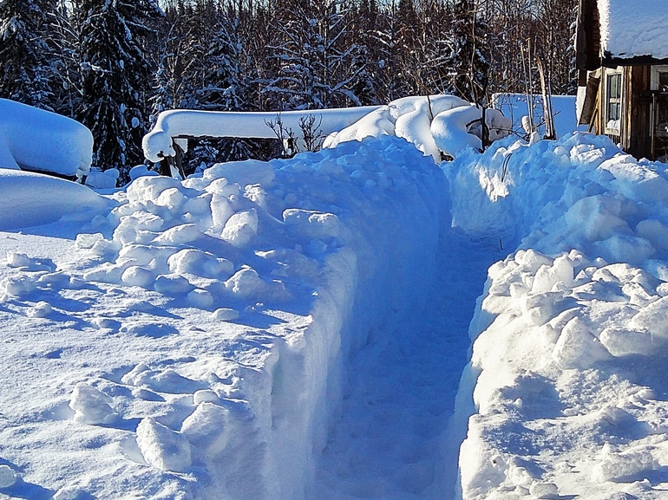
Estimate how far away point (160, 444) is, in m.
2.131
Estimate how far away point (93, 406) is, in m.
2.293
